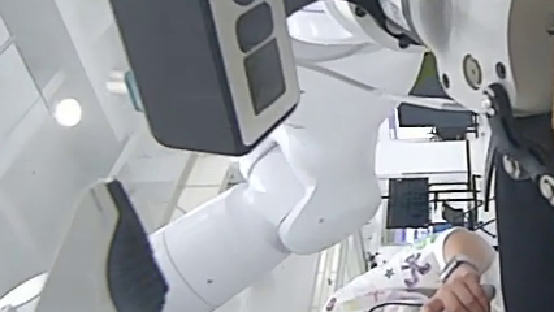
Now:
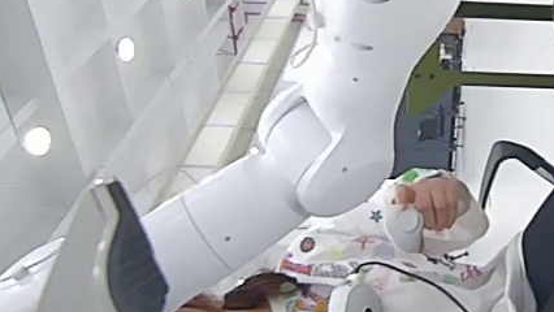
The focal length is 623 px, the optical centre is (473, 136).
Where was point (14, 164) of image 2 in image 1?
[49, 137]
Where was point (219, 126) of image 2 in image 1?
hidden
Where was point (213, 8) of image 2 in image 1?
out of view
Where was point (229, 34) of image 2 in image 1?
out of view
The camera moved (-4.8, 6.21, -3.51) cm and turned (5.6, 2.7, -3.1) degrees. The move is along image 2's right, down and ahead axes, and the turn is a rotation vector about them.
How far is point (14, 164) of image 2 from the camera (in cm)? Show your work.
Match in image 1: (49, 137)
Lens distortion: too large to triangulate
Depth by eye ≈ 502.6 cm
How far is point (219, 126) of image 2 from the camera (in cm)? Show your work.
Match in image 1: hidden, so can't triangulate
Depth by eye ≈ 697.3 cm
